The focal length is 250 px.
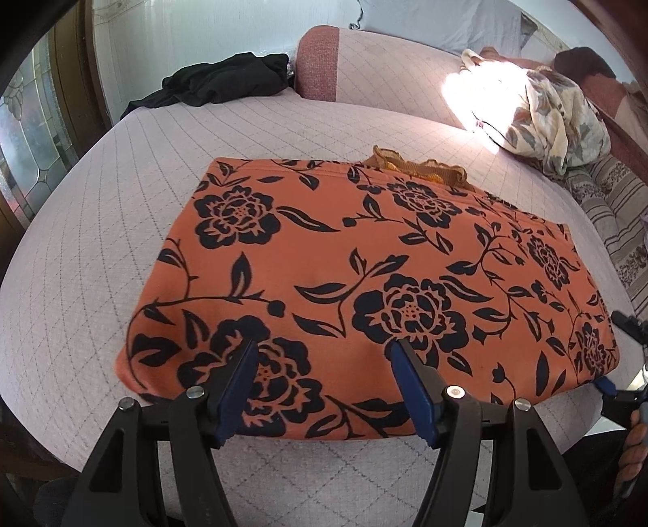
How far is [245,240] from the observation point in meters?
0.176

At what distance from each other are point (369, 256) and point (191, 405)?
0.150 metres

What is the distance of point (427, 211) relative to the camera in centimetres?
22.1

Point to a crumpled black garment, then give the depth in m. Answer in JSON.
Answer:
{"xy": [219, 81], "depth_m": 0.380}

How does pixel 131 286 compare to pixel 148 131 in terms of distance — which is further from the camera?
pixel 148 131

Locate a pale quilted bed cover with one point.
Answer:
(101, 227)

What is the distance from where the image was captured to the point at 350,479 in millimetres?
117

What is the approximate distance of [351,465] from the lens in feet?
0.400

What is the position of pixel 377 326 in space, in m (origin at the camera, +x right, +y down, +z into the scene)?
(0.034, 0.030, 0.148)

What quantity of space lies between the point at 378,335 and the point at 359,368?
0.024 m

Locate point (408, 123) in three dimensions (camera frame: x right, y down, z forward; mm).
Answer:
(187, -337, 443)

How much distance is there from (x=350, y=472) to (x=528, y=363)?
14.8 cm

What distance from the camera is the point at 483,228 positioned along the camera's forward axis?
217 millimetres

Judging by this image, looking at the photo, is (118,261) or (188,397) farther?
(118,261)

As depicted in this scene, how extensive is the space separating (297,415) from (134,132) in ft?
2.023

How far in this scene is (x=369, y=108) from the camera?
0.485 meters

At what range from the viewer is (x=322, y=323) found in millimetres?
148

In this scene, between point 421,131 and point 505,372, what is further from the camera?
point 421,131

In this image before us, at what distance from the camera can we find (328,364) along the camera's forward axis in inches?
5.24
